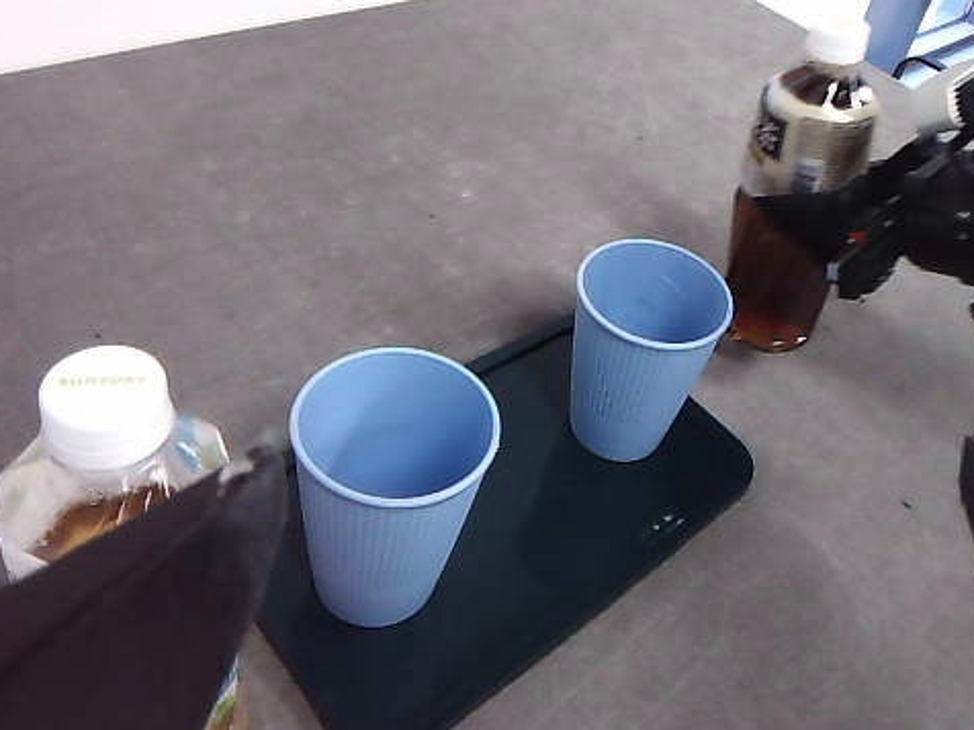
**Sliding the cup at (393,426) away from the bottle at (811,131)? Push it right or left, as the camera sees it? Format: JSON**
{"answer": "left"}

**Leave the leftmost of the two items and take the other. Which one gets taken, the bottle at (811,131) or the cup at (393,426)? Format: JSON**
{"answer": "the bottle"}

